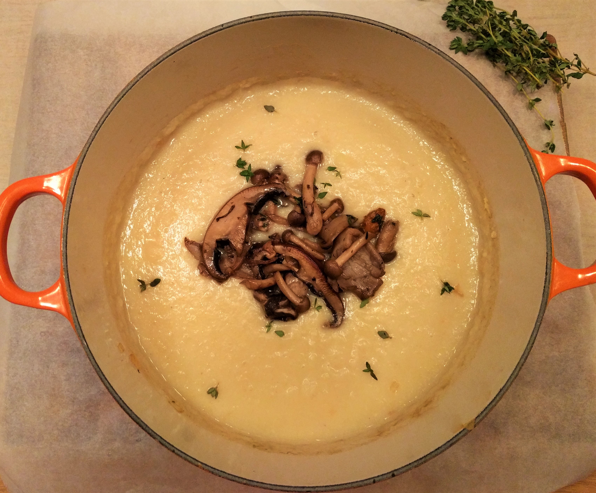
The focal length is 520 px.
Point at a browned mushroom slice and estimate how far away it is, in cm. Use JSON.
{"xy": [233, 227], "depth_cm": 27.8}
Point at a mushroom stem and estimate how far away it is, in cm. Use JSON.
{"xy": [310, 194], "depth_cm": 27.9}
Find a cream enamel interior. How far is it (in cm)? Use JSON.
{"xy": [373, 72], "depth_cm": 29.1}
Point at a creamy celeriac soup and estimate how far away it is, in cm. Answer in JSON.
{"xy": [303, 349], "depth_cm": 28.4}
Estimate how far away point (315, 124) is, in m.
0.303
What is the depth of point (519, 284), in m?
0.273
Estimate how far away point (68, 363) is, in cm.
30.1
